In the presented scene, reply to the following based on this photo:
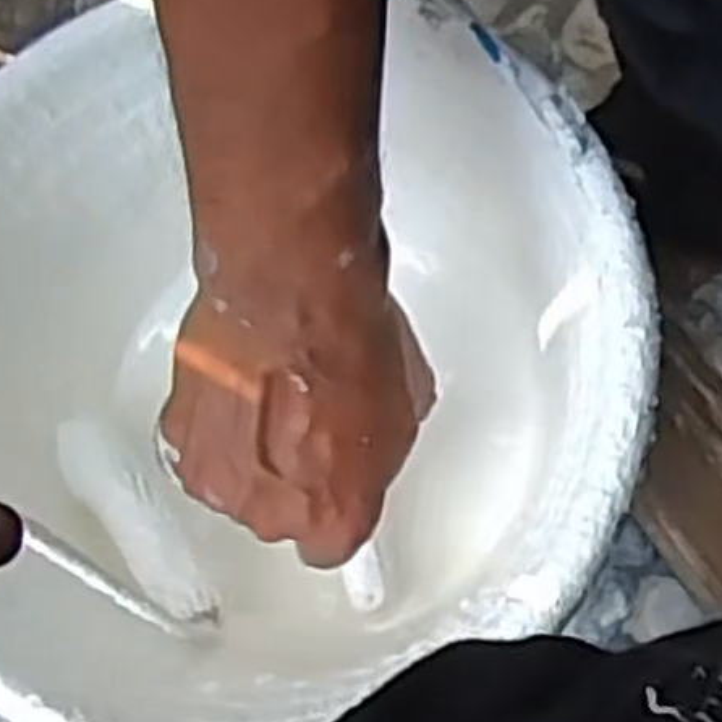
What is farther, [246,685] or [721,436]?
[721,436]

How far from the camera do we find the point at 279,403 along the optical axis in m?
0.401

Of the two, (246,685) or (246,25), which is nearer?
(246,25)

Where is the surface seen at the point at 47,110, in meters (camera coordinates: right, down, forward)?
(-0.126, -0.100, 0.500)

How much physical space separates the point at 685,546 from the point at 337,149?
0.340 meters

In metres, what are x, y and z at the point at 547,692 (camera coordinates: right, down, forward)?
(0.043, 0.077, 0.288)

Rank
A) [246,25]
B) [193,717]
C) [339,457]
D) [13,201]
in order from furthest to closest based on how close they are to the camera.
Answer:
[13,201] > [193,717] > [339,457] > [246,25]

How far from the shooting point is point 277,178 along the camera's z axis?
1.137 ft

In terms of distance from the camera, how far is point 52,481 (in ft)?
1.844

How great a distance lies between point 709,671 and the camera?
0.947 feet

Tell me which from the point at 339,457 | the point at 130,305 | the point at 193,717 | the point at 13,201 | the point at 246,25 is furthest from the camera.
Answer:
the point at 130,305

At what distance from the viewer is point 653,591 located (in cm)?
59.9

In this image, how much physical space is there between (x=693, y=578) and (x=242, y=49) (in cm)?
38.4

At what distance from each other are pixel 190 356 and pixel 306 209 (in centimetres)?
8.3

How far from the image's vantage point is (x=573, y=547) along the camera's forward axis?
41.4 centimetres

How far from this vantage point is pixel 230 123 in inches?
13.28

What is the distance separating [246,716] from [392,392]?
138 millimetres

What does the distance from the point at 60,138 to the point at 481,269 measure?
206mm

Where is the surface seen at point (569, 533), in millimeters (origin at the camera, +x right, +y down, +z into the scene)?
(69, 58, 416)

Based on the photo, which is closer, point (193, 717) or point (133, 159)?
point (193, 717)

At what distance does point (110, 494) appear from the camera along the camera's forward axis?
554 millimetres

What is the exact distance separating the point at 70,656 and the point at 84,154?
208 millimetres

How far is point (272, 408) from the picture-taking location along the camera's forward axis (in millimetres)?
402
